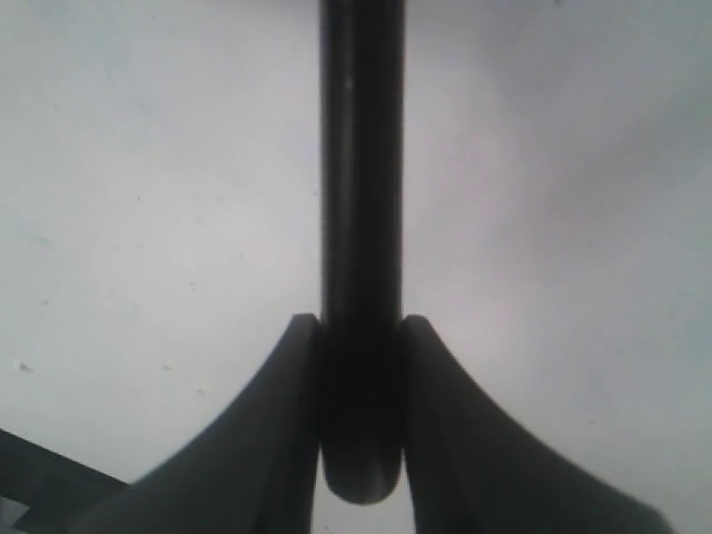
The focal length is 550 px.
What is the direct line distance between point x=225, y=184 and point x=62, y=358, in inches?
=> around 3.3 in
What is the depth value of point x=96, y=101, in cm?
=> around 12.6 cm
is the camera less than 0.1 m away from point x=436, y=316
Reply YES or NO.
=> NO
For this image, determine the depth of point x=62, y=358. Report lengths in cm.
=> around 17.2 cm
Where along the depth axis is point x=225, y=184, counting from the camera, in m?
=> around 0.138 m
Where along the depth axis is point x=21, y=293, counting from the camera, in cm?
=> around 15.7 cm
